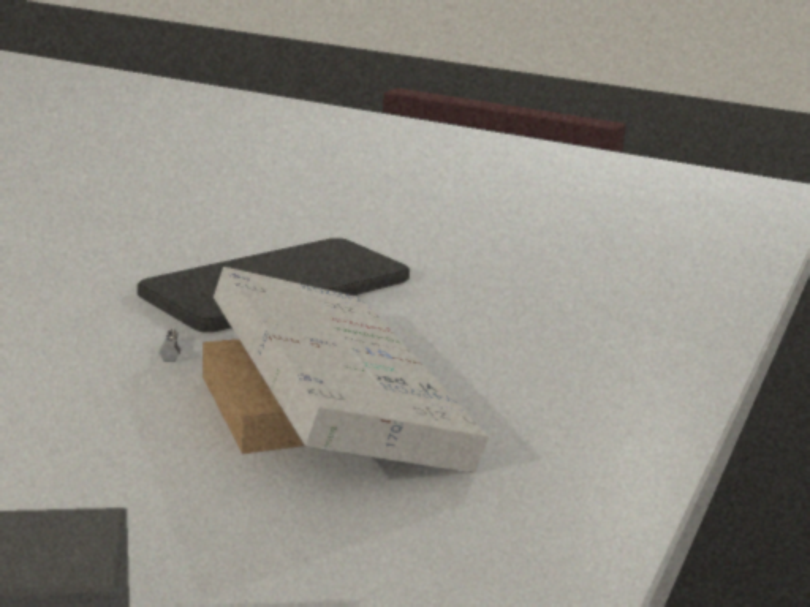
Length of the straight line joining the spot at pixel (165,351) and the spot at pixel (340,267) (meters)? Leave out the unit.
0.152

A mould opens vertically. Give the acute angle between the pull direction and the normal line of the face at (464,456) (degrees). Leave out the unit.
90

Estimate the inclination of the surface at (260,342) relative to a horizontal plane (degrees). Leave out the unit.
73

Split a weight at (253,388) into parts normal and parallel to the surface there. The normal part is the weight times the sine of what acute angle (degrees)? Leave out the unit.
90

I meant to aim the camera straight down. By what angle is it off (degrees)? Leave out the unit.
68

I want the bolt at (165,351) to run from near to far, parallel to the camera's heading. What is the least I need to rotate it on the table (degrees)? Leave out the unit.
8

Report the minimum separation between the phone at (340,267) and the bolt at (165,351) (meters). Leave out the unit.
0.016

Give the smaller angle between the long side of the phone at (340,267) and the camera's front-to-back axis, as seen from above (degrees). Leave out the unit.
46

